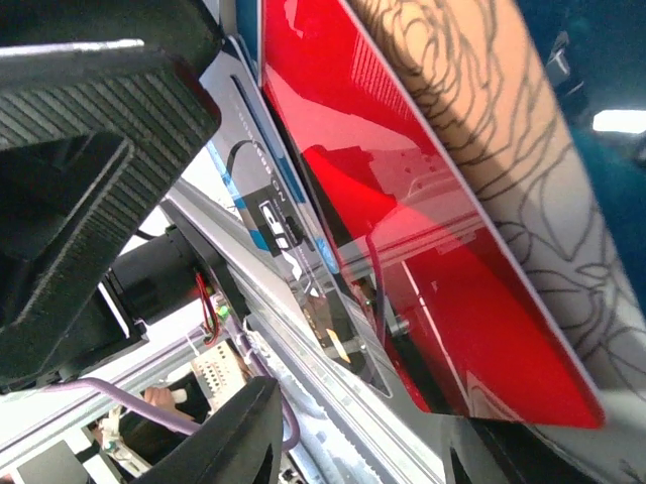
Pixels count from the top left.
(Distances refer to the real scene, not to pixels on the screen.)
Prompt: What's the length of the vector from point (357, 453) to point (56, 174)? A rough figure will do.
Response: 0.17 meters

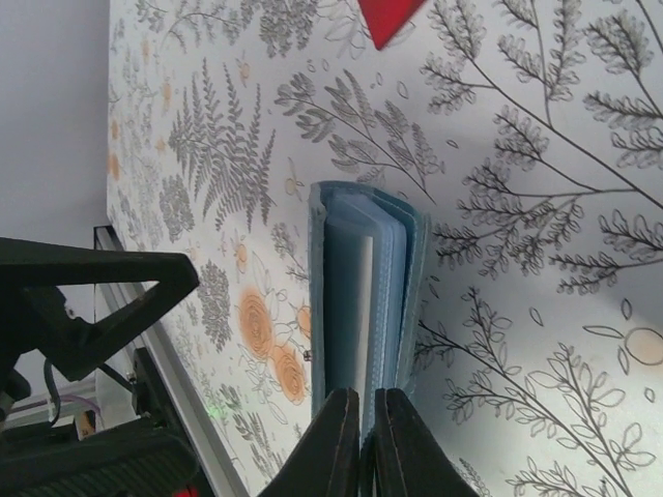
Prompt: What's the length of the vector from point (33, 266) to point (204, 351)? A rough figure will do.
Response: 0.18 meters

